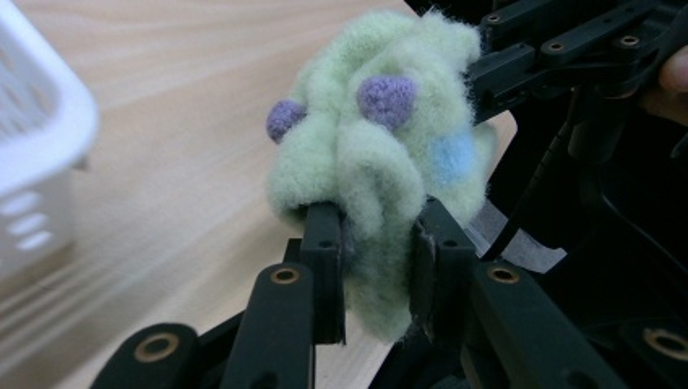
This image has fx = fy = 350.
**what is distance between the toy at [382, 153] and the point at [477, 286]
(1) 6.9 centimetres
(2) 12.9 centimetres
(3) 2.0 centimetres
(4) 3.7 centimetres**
4

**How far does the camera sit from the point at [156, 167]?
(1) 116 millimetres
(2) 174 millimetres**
2

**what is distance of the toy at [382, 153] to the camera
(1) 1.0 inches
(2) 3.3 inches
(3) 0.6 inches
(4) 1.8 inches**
2

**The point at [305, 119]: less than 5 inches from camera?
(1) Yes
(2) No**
1

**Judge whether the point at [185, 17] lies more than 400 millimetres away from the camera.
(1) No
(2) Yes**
1

